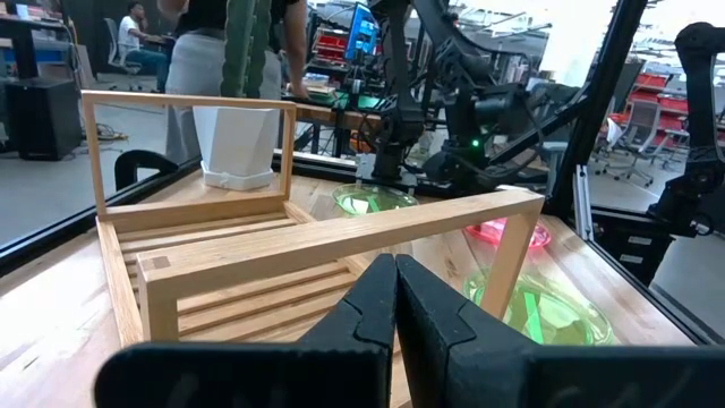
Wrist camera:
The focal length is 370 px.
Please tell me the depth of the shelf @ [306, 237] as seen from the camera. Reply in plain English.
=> Roughly 0.158 meters from the viewpoint.
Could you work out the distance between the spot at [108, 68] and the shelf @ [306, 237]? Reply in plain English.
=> approx 6.086 meters
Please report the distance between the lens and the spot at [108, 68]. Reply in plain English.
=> Around 4.846 meters.
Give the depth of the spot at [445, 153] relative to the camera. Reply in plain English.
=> Close to 0.633 meters.
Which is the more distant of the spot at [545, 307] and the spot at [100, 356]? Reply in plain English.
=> It would be the spot at [545, 307].
